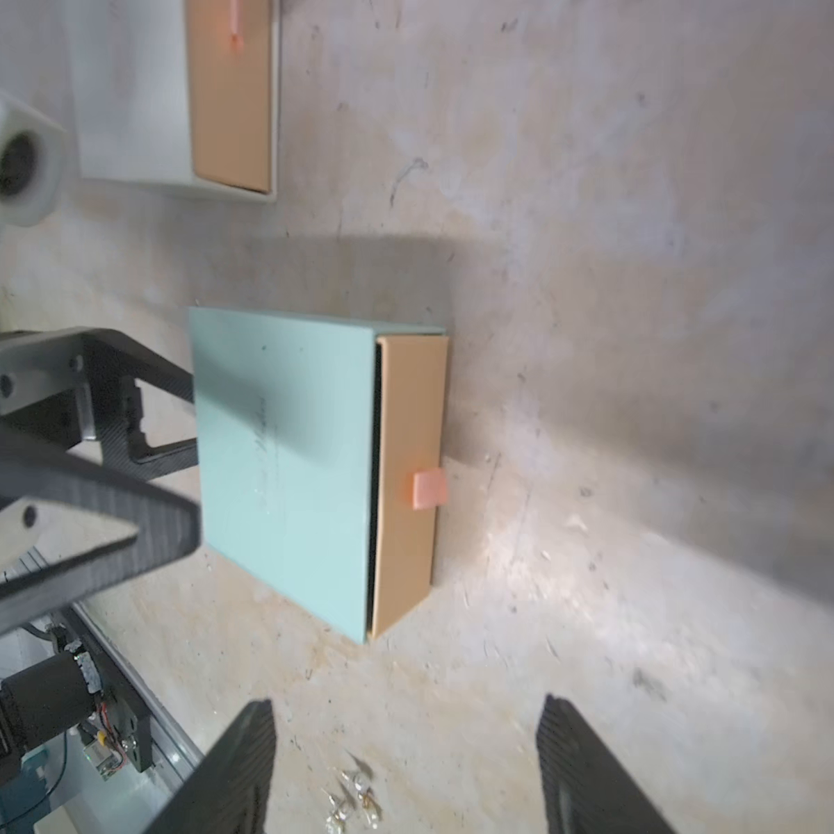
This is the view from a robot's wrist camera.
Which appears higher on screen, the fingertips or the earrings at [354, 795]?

the fingertips

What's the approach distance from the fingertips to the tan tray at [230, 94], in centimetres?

13.1 cm

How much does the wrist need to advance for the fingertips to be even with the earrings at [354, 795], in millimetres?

73 mm

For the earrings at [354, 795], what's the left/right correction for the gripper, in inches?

left 1.1 in

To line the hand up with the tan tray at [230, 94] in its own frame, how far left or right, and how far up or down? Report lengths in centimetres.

left 6.3 cm, up 11.6 cm

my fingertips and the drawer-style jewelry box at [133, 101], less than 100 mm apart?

no

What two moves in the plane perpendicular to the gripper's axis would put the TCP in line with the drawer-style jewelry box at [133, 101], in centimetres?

left 10.4 cm, up 11.6 cm

